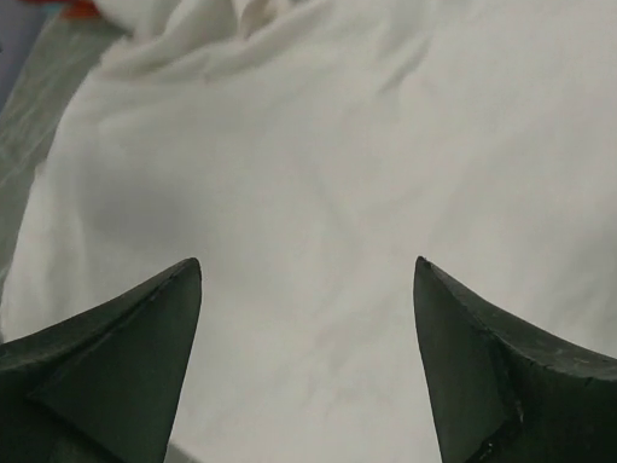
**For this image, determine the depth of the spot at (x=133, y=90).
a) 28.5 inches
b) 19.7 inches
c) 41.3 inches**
b) 19.7 inches

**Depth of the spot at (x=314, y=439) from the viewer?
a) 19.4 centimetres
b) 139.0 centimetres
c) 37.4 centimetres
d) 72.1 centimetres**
c) 37.4 centimetres

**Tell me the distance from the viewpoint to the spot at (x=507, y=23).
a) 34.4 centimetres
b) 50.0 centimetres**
a) 34.4 centimetres

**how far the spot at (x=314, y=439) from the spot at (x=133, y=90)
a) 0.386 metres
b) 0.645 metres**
a) 0.386 metres

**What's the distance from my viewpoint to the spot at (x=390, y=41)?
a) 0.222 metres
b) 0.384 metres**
b) 0.384 metres

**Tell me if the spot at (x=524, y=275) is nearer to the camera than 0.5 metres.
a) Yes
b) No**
a) Yes

